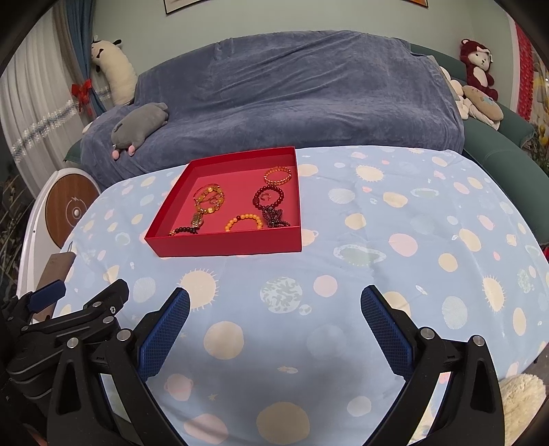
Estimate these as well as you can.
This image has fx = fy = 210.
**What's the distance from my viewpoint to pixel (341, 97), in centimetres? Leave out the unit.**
99

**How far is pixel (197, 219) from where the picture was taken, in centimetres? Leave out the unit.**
36

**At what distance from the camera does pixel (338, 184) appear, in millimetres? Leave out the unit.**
396

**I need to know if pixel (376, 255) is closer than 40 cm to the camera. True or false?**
true

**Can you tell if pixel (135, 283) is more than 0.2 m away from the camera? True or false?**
true

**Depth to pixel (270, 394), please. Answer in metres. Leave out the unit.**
0.17

